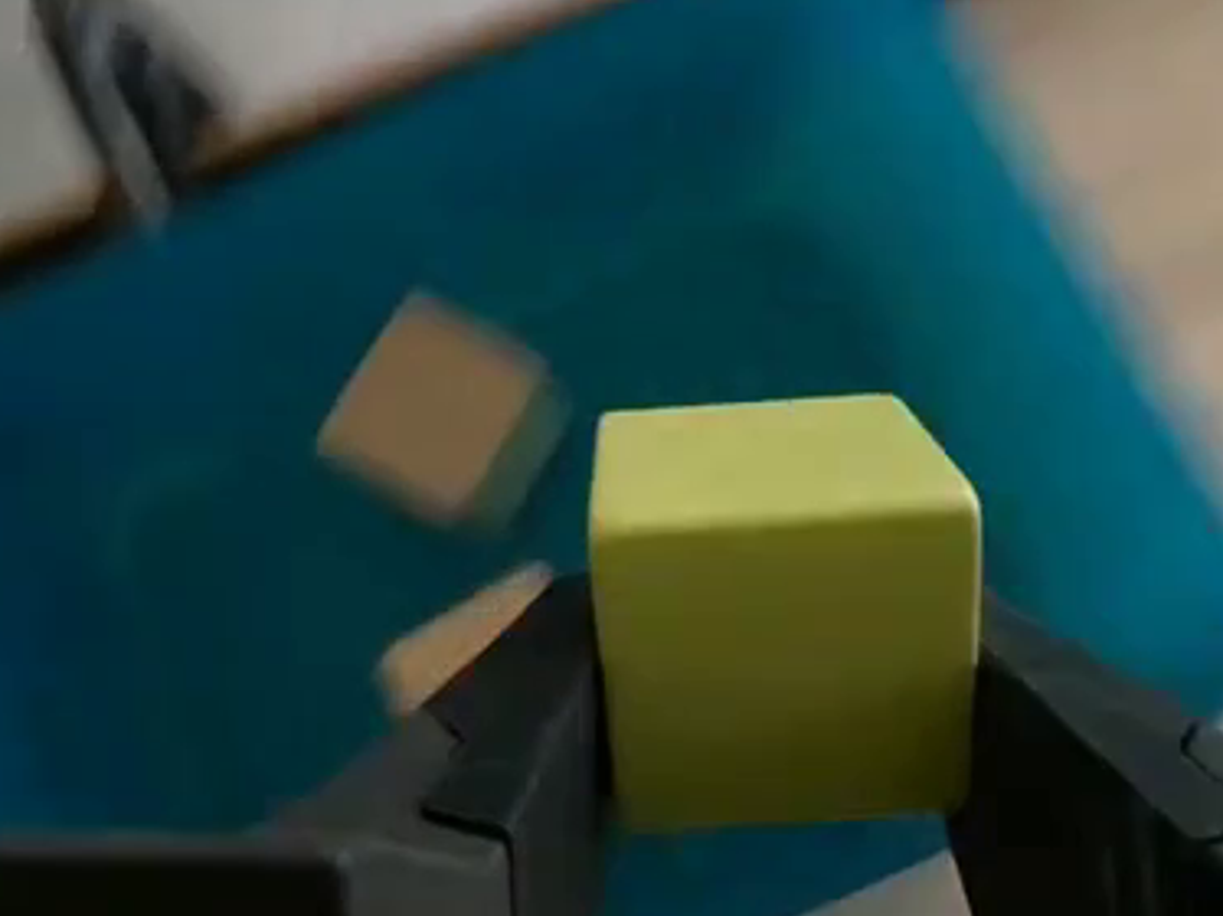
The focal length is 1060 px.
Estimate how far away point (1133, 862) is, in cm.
6.3
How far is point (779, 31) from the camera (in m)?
0.168
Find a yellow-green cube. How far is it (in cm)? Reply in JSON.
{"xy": [786, 508], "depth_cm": 7.8}
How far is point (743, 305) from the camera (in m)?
0.213
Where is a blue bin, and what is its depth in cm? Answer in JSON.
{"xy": [707, 191], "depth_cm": 20.9}
